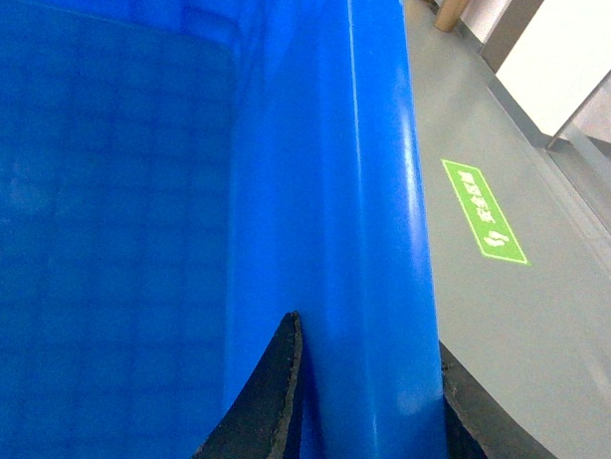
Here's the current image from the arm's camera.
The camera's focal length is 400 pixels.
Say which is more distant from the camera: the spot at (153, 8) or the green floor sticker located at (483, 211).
the green floor sticker located at (483, 211)
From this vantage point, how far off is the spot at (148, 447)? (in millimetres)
approx. 186 mm
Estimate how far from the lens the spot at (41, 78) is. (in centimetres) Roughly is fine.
approx. 22 cm
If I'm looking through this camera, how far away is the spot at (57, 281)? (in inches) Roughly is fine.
approx. 8 in
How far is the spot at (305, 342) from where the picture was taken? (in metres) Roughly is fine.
approx. 0.09 m
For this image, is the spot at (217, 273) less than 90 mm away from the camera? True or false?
false
